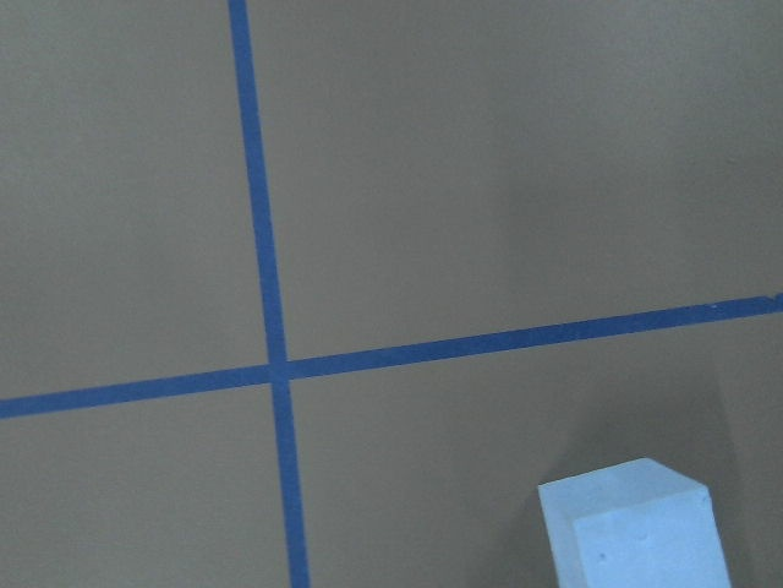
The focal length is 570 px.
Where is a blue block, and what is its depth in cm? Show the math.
Position in the image: (629, 526)
Edge pixels: (553, 552), (713, 516)
Size in the image = sqrt((713 - 553)^2 + (552 - 516)^2) = 164 px
Actual size ≈ 7.6 cm
Distance from the camera = focal length * actual size / size in the image = 570 * 7.6 / 164 = 26.4 cm
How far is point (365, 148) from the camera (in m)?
0.309
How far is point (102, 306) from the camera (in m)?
0.303
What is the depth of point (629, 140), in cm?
31.1
